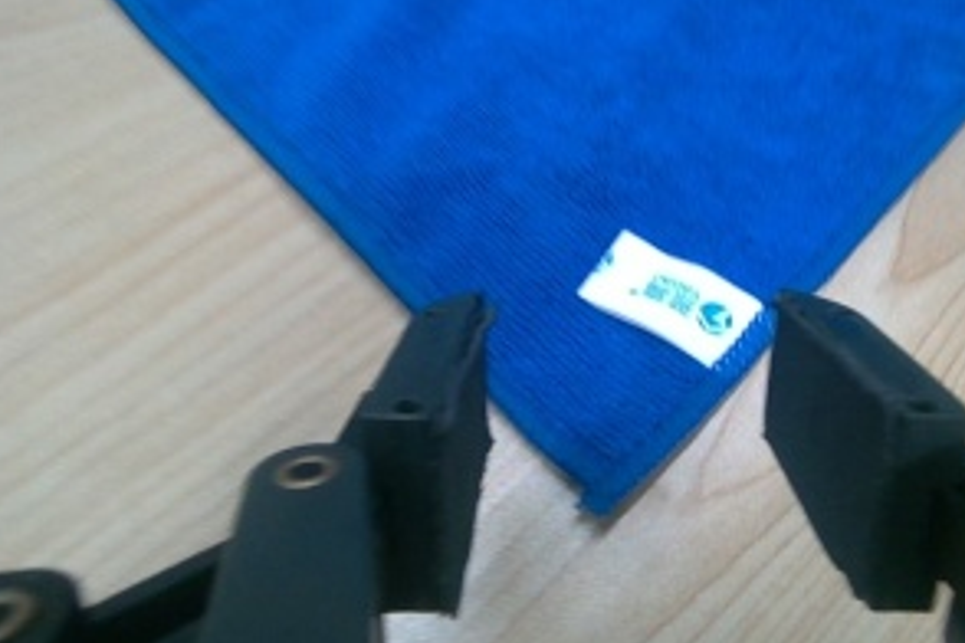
How far back from the lens is the blue microfibre cloth?
[1] 193 mm
[2] 126 mm
[3] 294 mm
[1] 193 mm
How far back from the lens is the small white tag?
[1] 52 mm
[2] 75 mm
[3] 159 mm
[4] 109 mm
[3] 159 mm
How long is the small white tag at its longest point?
[1] 75 mm
[2] 35 mm
[2] 35 mm
